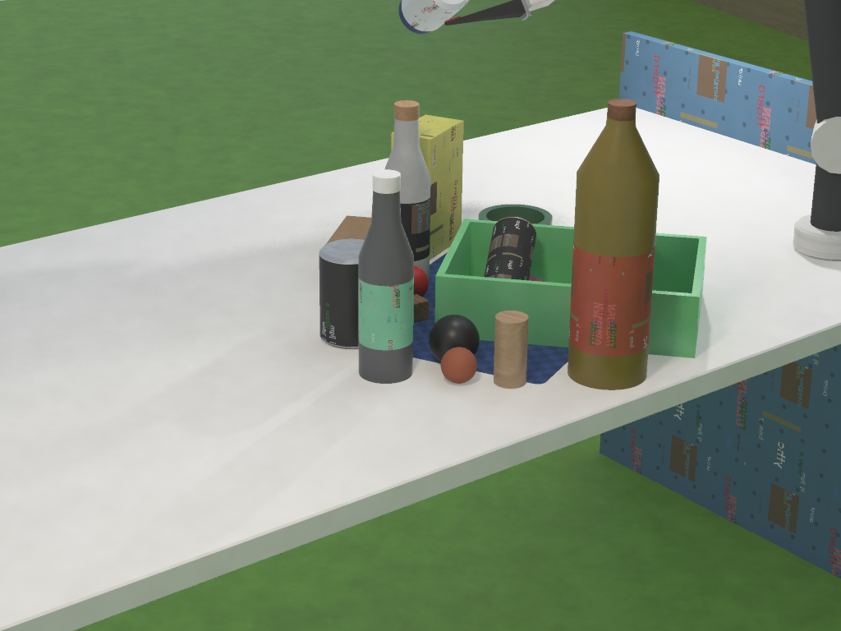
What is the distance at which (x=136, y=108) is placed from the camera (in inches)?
208.28

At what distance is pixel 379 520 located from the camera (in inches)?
119.35

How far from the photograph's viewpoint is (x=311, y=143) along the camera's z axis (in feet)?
16.37

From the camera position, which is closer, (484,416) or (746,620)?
(484,416)

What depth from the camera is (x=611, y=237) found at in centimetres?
189.8

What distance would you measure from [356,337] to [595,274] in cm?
29.7

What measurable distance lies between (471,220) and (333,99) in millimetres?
3211

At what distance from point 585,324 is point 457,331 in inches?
5.66

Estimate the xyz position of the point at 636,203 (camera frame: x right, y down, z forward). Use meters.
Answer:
(0.226, -0.117, 1.886)

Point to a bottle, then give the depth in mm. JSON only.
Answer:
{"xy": [613, 256], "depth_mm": 1906}

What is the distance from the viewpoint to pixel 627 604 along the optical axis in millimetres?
2796

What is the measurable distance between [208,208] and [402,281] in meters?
0.64

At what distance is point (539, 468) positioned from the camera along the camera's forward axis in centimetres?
321.1

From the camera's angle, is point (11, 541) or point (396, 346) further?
point (396, 346)

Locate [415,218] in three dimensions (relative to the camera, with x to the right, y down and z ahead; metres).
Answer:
(-0.006, -0.118, 2.186)

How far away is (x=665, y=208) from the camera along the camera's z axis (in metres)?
2.52

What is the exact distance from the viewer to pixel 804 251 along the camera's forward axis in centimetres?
235.0

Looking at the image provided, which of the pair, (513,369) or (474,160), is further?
(474,160)
